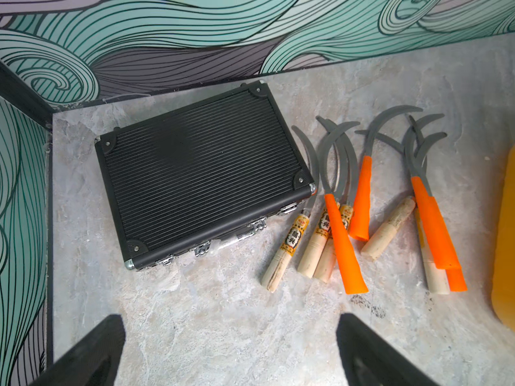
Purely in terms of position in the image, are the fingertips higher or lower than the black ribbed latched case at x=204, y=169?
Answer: lower
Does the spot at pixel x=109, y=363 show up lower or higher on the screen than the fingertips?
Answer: lower
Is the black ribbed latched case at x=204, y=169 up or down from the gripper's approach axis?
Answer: down
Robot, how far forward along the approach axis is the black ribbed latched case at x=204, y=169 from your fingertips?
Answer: 9.9 in
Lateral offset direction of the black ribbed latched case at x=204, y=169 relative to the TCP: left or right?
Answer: left
